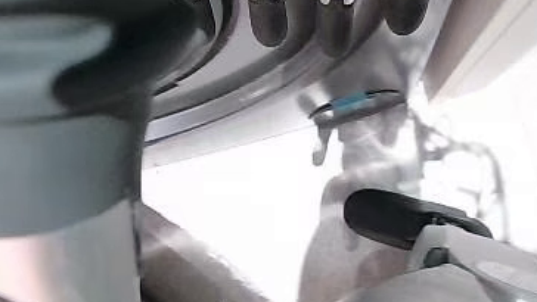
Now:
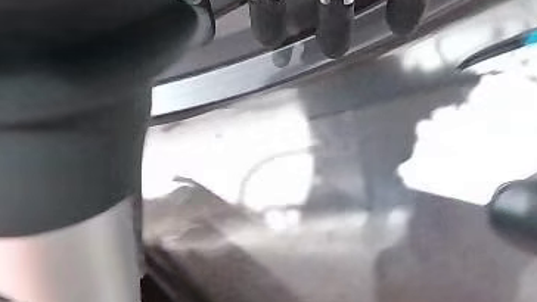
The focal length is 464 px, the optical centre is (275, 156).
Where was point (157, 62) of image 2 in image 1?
on the gripper
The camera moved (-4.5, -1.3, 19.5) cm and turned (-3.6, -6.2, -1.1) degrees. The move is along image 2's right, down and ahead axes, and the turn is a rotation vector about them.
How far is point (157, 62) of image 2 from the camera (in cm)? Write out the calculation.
In image 1: it moves with the camera, so can't triangulate
Depth ≈ 6.3 cm
